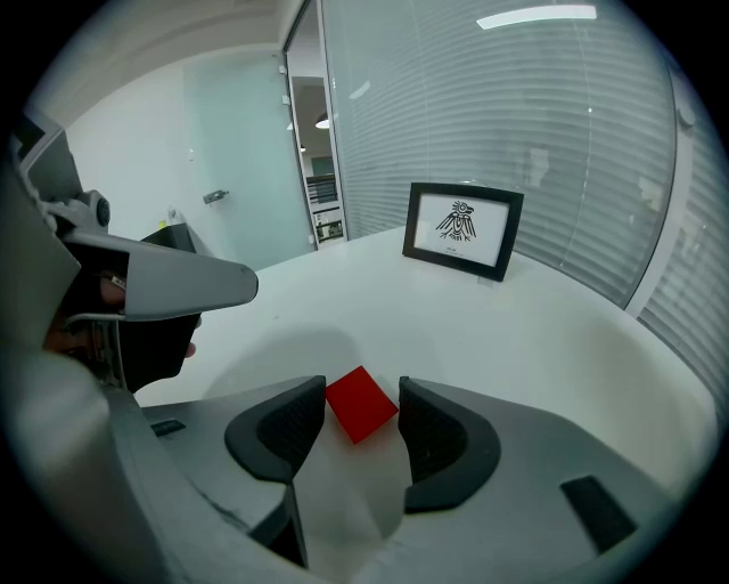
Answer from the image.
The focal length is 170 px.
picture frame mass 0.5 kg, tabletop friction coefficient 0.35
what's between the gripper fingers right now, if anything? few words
a red block

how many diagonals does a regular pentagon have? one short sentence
A regular pentagon has five diagonals.

Next: pixel x=502, y=302 or pixel x=428, y=236, which is closer to the camera? Tell me briefly.
I'd say pixel x=502, y=302.

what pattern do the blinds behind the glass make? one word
Stripes

Who's farther from the camera here, pixel x=508, y=282 or the red block seen at x=362, y=407? Tell me briefly.
Probably pixel x=508, y=282.

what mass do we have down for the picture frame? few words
0.5 kg

Range to pixel x=304, y=439? Tell me briefly.
About 0.075 metres from the camera.

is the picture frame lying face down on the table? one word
No

Which is farther out, pixel x=447, y=376 or pixel x=277, y=357? Tell me briefly.
Pixel x=277, y=357, I'd say.

